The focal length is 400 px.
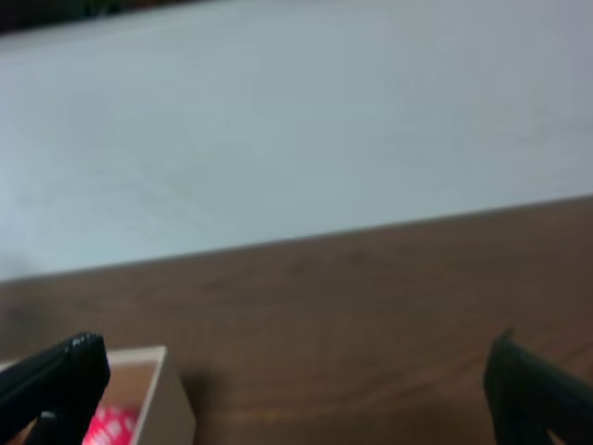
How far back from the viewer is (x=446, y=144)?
2.045 ft

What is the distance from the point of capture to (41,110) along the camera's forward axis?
1.843 feet

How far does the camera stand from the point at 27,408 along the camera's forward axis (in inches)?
2.70

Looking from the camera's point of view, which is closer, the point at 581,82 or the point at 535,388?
the point at 535,388

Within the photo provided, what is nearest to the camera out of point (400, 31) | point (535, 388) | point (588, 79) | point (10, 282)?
point (535, 388)

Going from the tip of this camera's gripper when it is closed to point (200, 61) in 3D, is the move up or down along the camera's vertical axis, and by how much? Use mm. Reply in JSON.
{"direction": "up", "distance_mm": 255}

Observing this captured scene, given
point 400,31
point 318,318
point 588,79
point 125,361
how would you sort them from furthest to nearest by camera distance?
point 588,79 > point 400,31 > point 318,318 > point 125,361

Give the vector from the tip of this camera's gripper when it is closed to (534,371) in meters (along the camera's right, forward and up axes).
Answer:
(0.048, -0.017, 0.006)

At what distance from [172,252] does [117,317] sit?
0.155 metres

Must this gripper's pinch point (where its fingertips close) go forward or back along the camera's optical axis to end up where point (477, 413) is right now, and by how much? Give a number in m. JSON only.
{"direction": "forward", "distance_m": 0.269}

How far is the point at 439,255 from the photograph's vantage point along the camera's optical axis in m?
0.587

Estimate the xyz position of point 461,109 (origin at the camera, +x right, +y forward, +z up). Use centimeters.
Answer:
(24.6, 59.9, 16.9)

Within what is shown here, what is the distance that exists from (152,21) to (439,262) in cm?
50.9

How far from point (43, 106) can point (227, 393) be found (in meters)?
0.470

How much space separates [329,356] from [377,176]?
12.18 inches

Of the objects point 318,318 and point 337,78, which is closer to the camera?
point 318,318

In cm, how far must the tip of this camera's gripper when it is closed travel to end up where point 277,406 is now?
34.0

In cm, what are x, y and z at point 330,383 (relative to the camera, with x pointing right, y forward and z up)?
(3.5, 41.5, -16.7)

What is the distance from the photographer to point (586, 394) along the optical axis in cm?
6.7

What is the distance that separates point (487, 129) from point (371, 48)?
0.729 feet

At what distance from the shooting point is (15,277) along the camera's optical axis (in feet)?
2.275

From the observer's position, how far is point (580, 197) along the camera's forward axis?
680 millimetres

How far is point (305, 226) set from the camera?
0.678 metres

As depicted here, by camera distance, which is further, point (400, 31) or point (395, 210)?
point (395, 210)

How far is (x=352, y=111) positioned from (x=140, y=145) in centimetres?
32.0

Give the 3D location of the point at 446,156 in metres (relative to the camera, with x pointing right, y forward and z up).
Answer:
(0.236, 0.634, 0.104)

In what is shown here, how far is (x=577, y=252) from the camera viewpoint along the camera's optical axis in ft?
1.801
